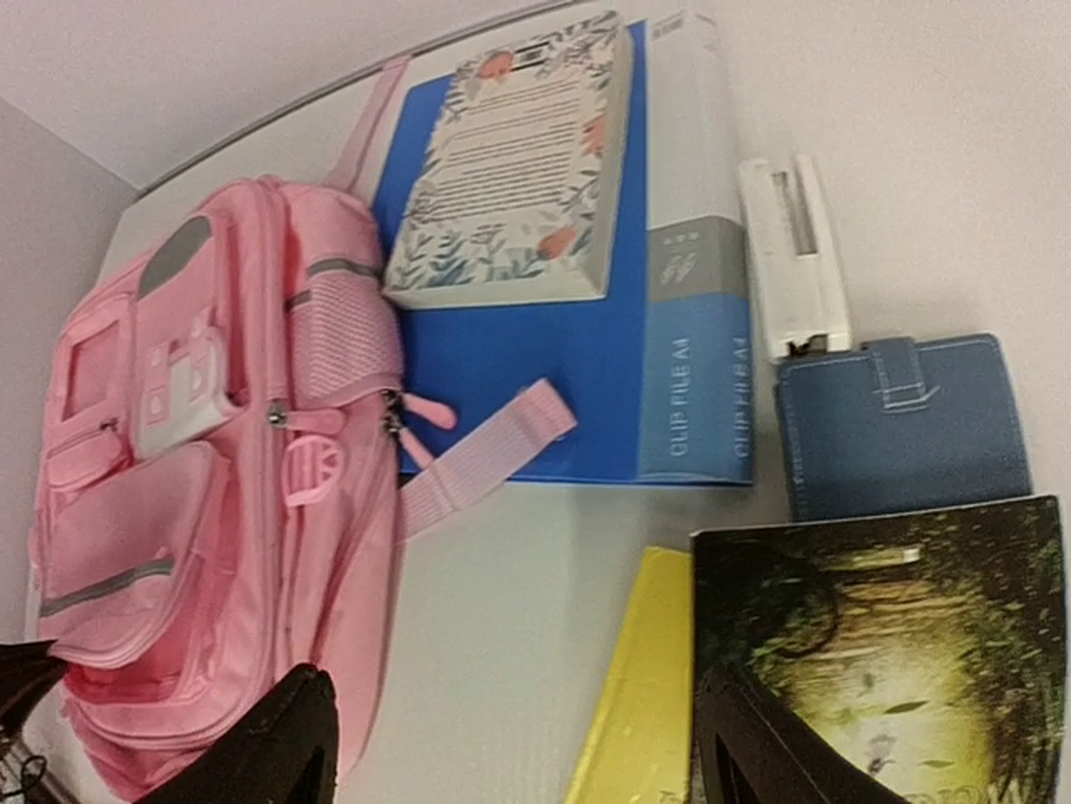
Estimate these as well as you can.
Question: Verify: width of the pink strap > 70 millimetres?
A. No
B. Yes
Answer: A

Question: Need to know the nearer one: the pink strap or the blue case.
A. the pink strap
B. the blue case
Answer: B

Question: Which is more close to camera, the floral cover or the blue clip file?
A. the blue clip file
B. the floral cover
Answer: A

